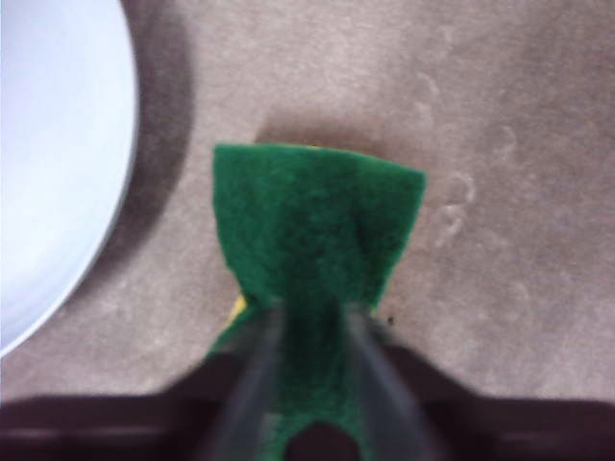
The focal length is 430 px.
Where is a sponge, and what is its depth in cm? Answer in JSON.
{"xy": [317, 220], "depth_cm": 13.0}
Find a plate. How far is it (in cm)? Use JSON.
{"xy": [69, 72], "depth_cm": 16.1}
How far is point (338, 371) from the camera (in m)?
0.132
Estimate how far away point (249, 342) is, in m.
0.101
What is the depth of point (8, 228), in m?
0.164
